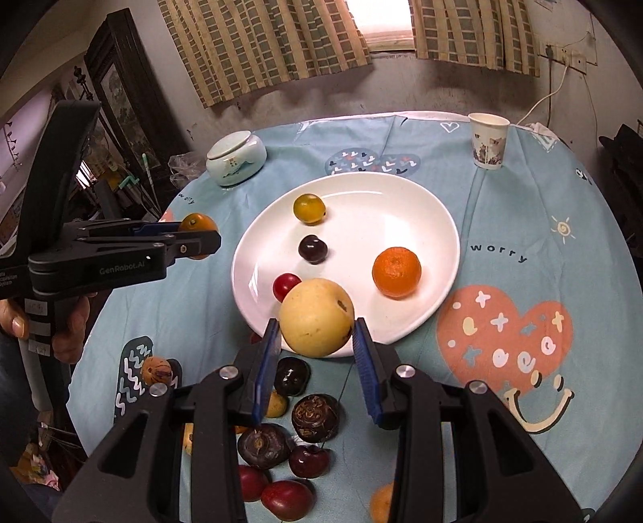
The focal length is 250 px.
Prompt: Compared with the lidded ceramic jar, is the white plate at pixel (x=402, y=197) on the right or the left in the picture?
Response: Right

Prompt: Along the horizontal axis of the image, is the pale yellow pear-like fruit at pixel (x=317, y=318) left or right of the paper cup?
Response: Left

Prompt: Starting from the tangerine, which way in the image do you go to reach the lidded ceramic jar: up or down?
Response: Up

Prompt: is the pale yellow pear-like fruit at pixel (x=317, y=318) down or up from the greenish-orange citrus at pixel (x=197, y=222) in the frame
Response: Down

